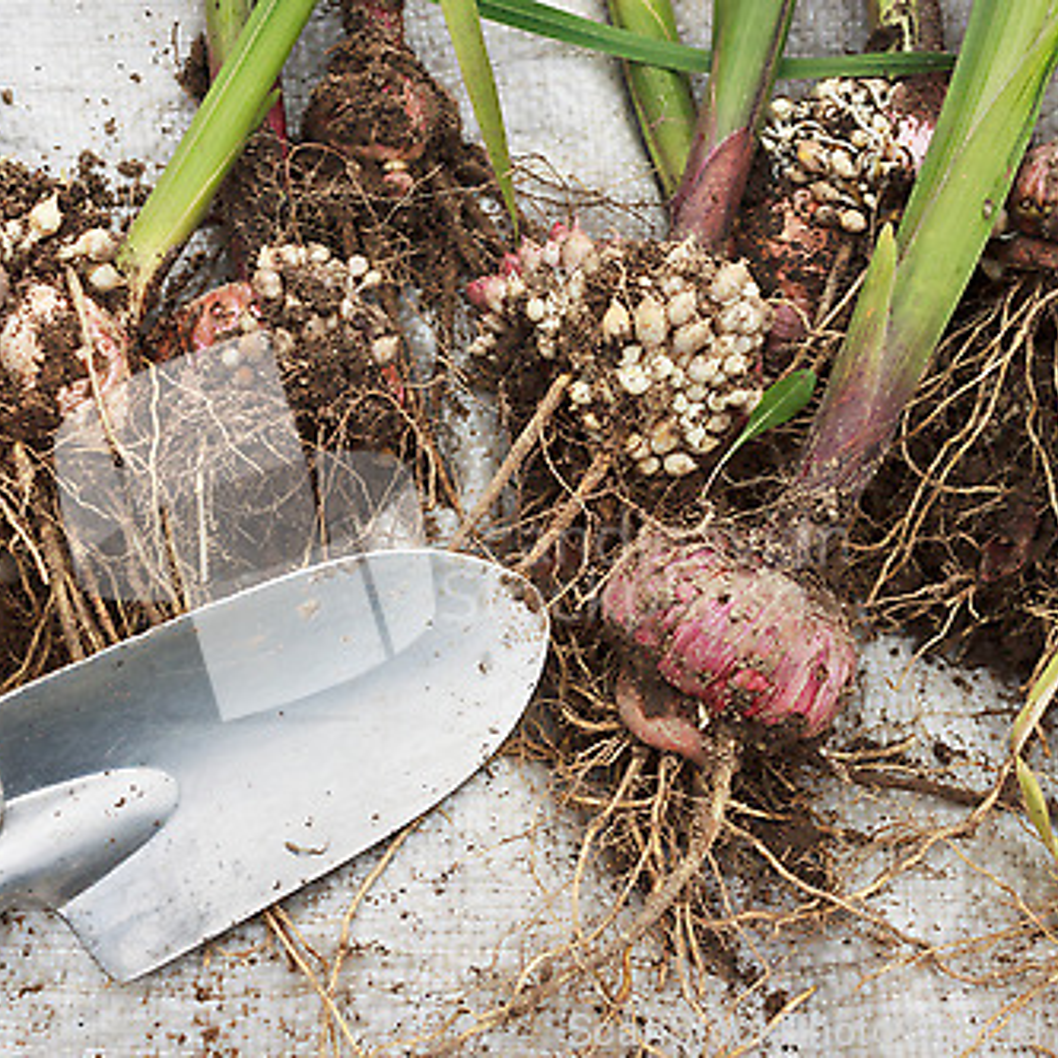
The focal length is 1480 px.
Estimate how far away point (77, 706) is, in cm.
38.3
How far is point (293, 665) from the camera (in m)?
0.396
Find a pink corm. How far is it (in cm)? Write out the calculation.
Pixel: (722, 640)
Endpoints: (602, 598), (849, 684)
Size in pixels = sqrt((849 - 602)^2 + (684 - 598)^2) = 262 px
Real size ≈ 6.7 cm
Depth = focal length * real size / size in pixels = 1480 * 6.7 / 262 = 37.8 cm
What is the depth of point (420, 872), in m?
0.397
